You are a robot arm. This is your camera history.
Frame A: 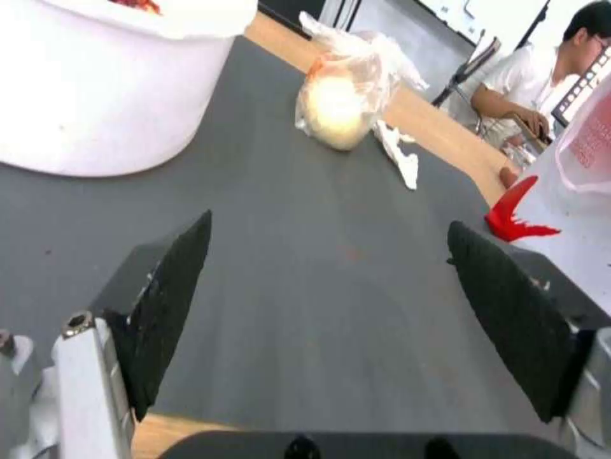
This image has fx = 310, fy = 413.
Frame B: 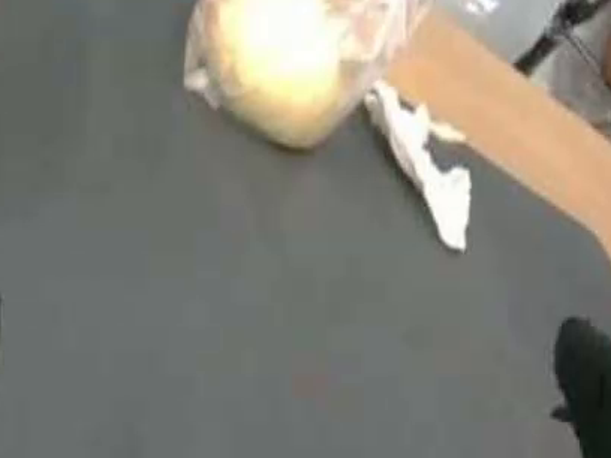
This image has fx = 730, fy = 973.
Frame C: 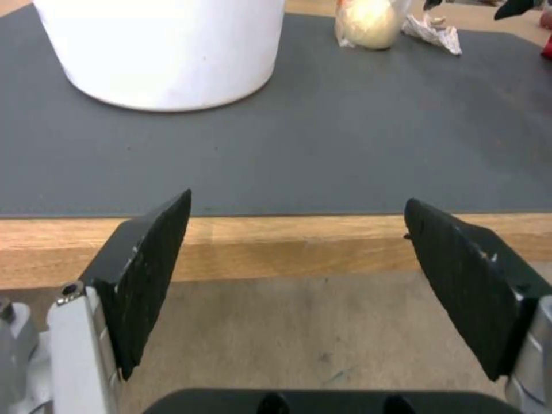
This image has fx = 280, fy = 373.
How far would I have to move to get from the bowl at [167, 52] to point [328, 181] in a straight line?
12.1 cm
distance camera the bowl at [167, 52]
18.0 cm
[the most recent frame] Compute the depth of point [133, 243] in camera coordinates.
8.7 cm
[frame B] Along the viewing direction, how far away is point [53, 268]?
22.9 cm
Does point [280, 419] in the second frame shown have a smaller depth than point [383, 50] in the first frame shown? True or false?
true
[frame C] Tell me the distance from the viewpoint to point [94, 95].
20.4 cm
